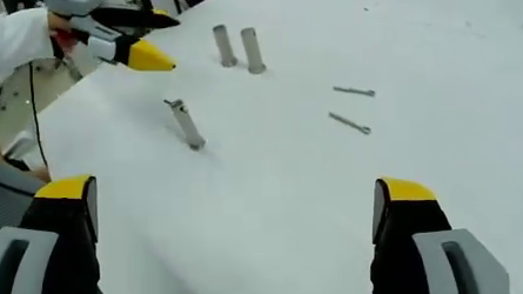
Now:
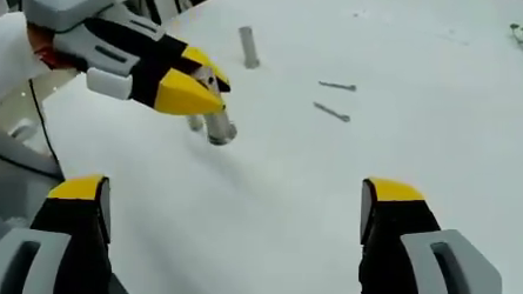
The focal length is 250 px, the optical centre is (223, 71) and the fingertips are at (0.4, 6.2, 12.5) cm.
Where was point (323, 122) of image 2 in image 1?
[340, 132]
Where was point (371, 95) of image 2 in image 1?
[388, 97]
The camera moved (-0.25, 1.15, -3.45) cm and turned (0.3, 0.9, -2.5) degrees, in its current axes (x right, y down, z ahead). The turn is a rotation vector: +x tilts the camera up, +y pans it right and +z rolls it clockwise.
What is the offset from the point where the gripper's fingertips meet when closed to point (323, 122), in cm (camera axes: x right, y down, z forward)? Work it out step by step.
Match in image 1: (340, 132)
Lens distortion: too large to triangulate
Depth by eye ≈ 26.6 cm
Right of the camera ≈ 11.4 cm
Down from the camera ≈ 5.8 cm
From the fingertips = (right, down, depth) - fingertips = (11.4, 5.8, 26.6) - (0.4, 6.2, 12.5) = (11.0, -0.4, 14.1) cm
If I closed now, would that point be between the fingertips? no
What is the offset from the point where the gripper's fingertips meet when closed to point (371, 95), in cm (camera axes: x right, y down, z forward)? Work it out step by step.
Match in image 1: (388, 97)
Lens distortion: too large to triangulate
Depth by eye ≈ 27.7 cm
Right of the camera ≈ 18.9 cm
Down from the camera ≈ 3.1 cm
From the fingertips = (right, down, depth) - fingertips = (18.9, 3.1, 27.7) - (0.4, 6.2, 12.5) = (18.5, -3.1, 15.2) cm
If I closed now, would that point be between the fingertips? no
